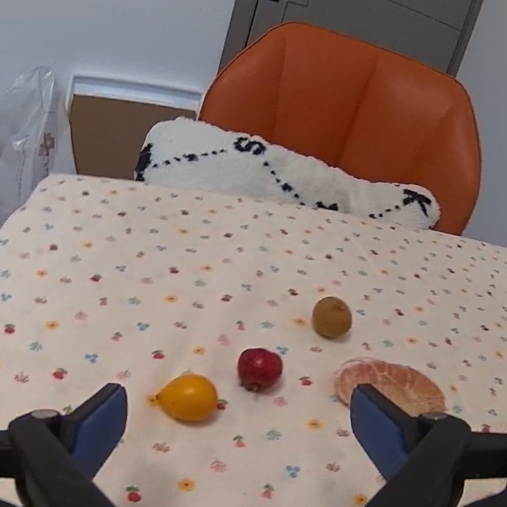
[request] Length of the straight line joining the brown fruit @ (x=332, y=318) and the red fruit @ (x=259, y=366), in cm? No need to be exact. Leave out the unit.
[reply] 8
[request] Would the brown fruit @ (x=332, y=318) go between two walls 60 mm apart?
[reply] Yes
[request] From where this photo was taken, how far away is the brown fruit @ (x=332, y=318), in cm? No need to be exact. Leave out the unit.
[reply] 30
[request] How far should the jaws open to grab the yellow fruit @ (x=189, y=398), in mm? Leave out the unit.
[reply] 26
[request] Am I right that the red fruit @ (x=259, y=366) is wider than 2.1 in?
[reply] No
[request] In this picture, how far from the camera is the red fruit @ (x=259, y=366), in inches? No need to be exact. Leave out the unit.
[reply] 10
